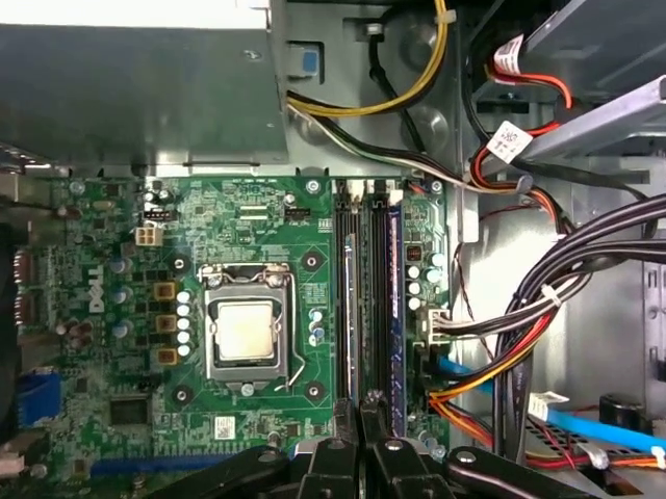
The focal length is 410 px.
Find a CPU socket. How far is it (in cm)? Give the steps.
Position in the image: (251, 298)
Opposite edges: (247, 264), (247, 382)
Size in the image = 382 − 264 = 118 px
True size ≈ 6.6 cm
Distance from the camera = focal length × true size / size in the image = 410 × 6.6 / 118 = 22.9 cm
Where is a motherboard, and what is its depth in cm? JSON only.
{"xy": [206, 311], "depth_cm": 22.9}
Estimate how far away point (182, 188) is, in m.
0.234
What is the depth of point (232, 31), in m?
0.098
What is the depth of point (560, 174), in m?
0.182
